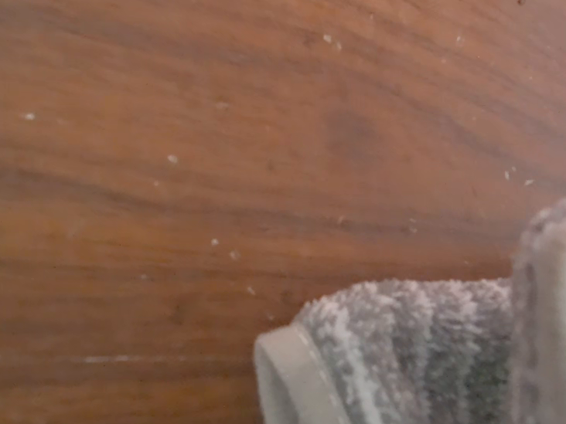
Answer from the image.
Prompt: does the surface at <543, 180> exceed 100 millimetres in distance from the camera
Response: Yes

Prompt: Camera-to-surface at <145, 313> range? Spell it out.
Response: Eighty-nine millimetres

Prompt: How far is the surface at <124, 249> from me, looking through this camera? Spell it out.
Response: Eighty-seven millimetres

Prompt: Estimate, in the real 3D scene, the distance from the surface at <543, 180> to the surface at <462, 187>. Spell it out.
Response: Thirty-nine millimetres

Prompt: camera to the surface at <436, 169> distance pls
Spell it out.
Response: One hundred thirty millimetres

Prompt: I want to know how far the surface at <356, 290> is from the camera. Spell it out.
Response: One hundred two millimetres

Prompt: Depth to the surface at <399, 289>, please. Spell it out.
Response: One hundred five millimetres

